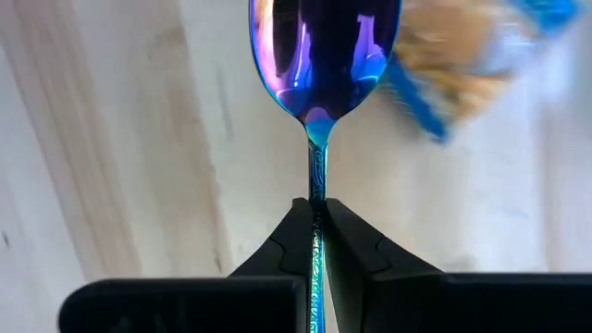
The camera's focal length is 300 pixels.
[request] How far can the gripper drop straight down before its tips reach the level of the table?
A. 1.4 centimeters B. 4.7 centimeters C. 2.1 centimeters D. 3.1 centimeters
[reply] B
